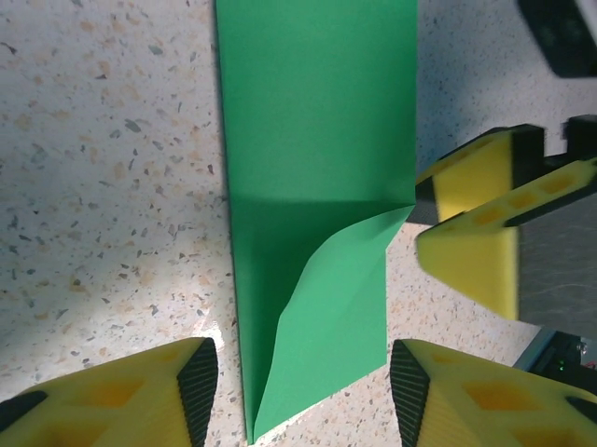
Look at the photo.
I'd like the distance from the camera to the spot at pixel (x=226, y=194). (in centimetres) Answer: 13.7
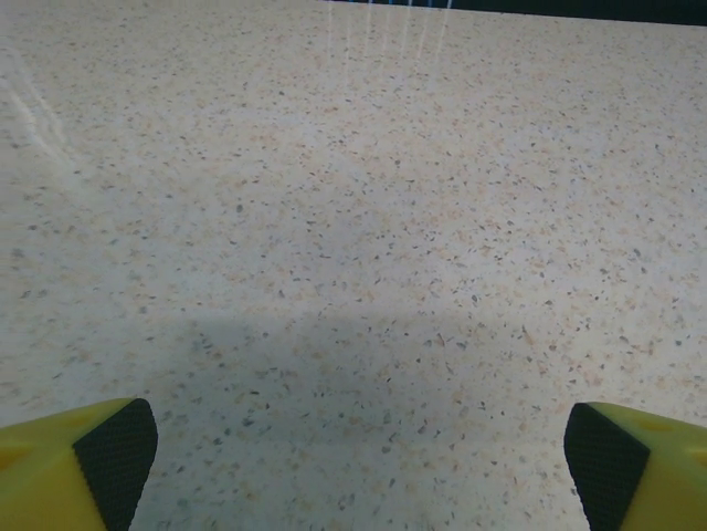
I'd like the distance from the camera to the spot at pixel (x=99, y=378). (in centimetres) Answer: 16.9
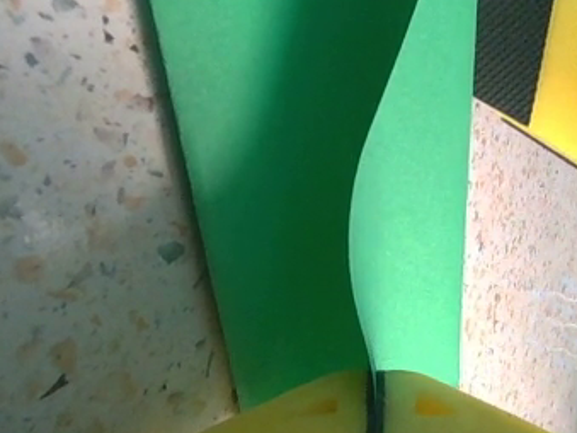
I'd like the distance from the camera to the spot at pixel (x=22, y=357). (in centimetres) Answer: 7.1
